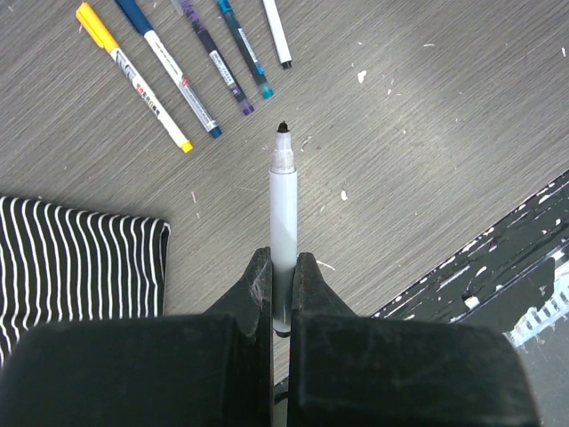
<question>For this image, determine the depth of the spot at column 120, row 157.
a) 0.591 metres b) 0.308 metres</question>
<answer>b)</answer>
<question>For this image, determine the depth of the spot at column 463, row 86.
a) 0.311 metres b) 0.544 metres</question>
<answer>a)</answer>
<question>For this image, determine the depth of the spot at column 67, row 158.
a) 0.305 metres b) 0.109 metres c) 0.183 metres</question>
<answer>a)</answer>
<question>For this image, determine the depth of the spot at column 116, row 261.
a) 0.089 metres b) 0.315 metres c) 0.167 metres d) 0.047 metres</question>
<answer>b)</answer>
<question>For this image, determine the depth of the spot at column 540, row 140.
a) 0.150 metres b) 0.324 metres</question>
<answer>b)</answer>
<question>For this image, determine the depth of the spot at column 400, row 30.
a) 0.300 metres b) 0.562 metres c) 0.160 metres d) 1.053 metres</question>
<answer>a)</answer>
